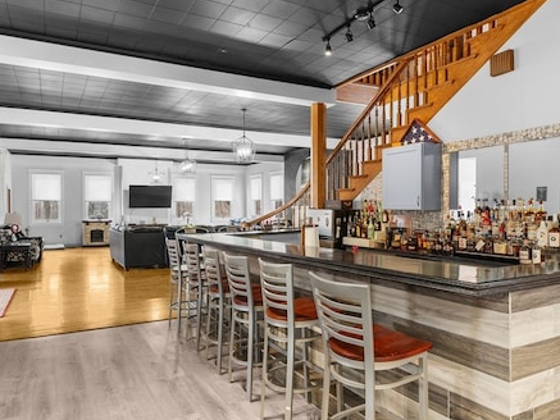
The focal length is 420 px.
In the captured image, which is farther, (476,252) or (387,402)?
(476,252)

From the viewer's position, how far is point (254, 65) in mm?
6149

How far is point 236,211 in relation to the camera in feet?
56.5

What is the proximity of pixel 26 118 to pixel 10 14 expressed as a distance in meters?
4.55

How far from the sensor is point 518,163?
14.2ft

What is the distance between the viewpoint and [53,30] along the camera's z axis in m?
4.79

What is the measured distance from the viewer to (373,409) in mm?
1959

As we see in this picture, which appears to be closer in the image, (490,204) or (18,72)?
(490,204)

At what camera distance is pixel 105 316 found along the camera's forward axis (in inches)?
215

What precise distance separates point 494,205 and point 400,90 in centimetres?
207

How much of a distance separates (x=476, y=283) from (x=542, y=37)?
3486 millimetres

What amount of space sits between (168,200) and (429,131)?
11.6 m

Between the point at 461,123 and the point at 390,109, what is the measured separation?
3.76 feet

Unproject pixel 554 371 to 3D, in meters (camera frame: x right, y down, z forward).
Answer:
(1.34, 0.80, 2.11)

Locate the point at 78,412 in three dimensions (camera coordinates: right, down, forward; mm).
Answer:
(-1433, 1446, 2868)

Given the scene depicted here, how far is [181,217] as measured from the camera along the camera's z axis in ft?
52.8

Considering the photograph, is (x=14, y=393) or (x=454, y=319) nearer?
(x=454, y=319)

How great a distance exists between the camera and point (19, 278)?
27.4 feet

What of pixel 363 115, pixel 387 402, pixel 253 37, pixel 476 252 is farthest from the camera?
pixel 363 115

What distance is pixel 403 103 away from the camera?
18.6ft

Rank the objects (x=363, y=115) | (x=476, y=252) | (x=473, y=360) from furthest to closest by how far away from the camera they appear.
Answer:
(x=363, y=115), (x=476, y=252), (x=473, y=360)

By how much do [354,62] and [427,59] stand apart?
1008 millimetres

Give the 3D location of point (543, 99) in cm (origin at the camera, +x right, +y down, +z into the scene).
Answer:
(248, -104, 414)
